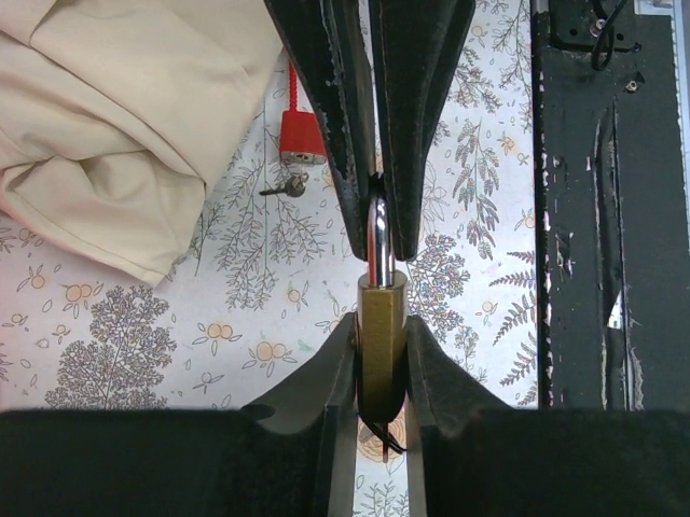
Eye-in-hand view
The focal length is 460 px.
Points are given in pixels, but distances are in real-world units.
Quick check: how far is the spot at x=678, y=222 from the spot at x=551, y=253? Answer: 11.0 cm
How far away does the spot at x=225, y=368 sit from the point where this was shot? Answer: 32.3 cm
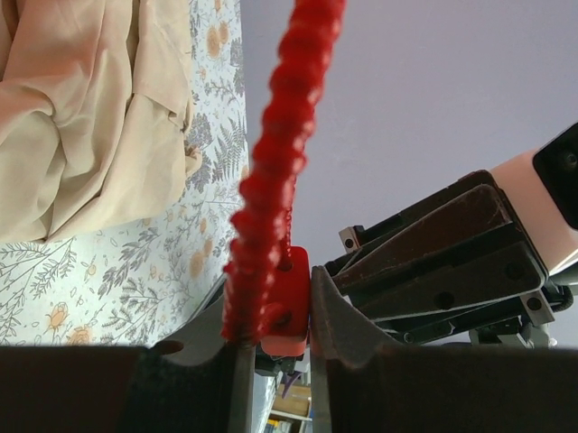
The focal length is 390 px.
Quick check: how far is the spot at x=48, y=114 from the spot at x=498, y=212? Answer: 22.3 cm
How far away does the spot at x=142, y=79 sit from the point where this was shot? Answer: 25.8 cm
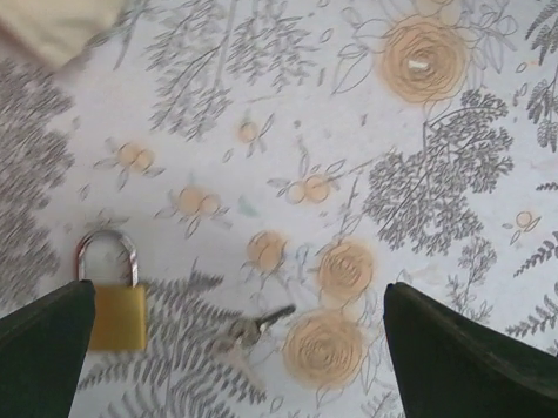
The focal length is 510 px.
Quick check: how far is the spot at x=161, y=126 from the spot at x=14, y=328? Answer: 15.3 cm
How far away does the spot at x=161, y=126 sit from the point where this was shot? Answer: 23.8 cm
